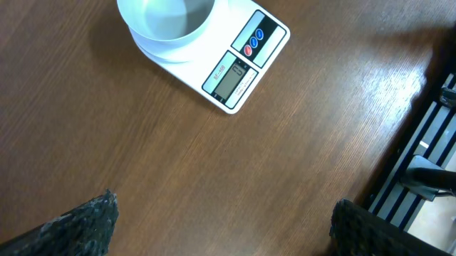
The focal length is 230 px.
Compared with the fingertips, the scale near (221, 60) sits off to the side by 0.010 meters to the left.
The forward offset of the scale near (221, 60) from the gripper's fingertips along the tool axis is 0.269 meters.
